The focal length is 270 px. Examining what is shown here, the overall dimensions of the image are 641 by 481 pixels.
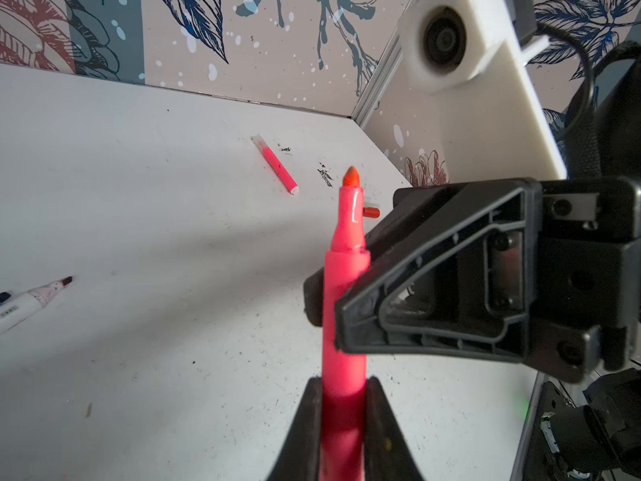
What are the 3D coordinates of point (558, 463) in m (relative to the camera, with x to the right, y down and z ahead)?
(0.303, 0.265, 0.325)

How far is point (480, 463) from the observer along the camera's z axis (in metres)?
0.30

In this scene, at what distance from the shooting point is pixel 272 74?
61.2 cm

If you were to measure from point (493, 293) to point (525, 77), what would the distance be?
77mm

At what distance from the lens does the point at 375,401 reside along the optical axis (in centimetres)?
7.9

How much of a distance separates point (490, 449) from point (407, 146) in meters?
0.66

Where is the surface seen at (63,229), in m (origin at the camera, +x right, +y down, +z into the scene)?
(-0.236, -0.010, 0.270)

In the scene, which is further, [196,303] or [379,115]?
[379,115]

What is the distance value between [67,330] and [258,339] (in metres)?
0.15

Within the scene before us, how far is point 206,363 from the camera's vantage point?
0.825ft

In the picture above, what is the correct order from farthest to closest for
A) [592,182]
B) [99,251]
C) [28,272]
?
[99,251] → [28,272] → [592,182]

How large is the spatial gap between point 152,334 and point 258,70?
54.0 centimetres

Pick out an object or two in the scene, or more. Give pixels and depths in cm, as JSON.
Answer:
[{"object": "bench", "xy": [125, 209], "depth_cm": 31.0}]

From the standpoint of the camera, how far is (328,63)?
0.67 m

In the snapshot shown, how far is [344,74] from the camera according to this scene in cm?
71.7

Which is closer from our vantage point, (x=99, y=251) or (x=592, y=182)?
(x=592, y=182)

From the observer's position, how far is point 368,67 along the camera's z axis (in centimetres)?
74.2

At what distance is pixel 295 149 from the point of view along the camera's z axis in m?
0.55
